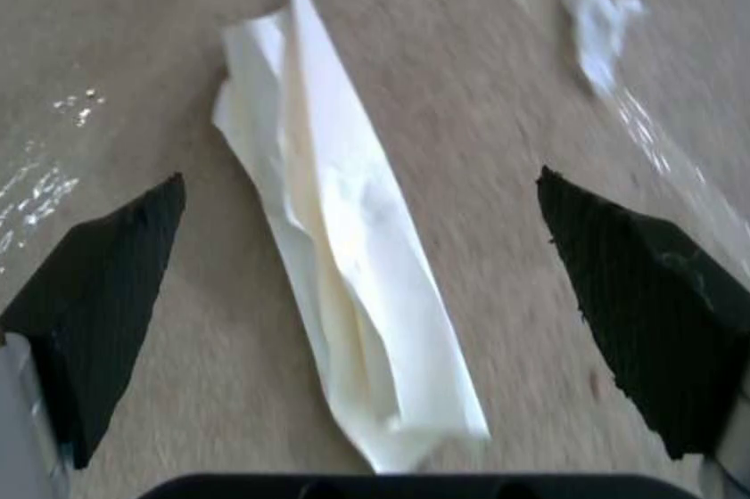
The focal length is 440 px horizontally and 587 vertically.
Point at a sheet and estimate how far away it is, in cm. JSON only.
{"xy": [346, 254], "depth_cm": 25.6}
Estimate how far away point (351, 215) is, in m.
0.264
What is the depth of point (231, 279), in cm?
26.4
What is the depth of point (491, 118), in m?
0.366
